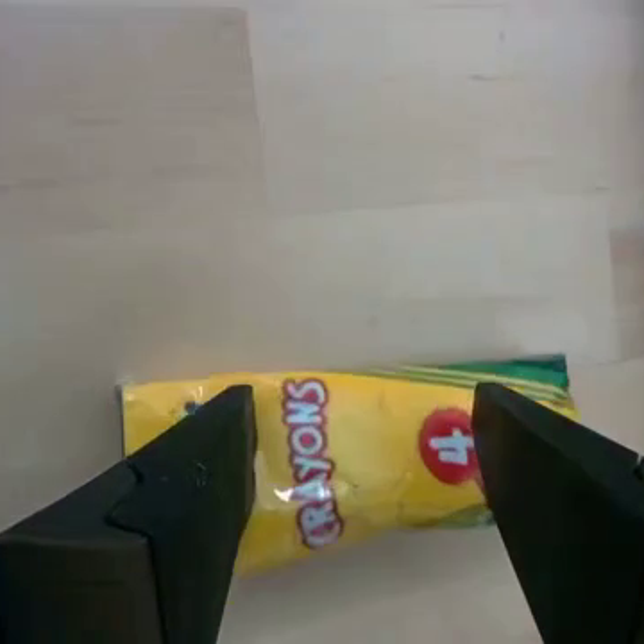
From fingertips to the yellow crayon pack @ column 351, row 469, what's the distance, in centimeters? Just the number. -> 1.2
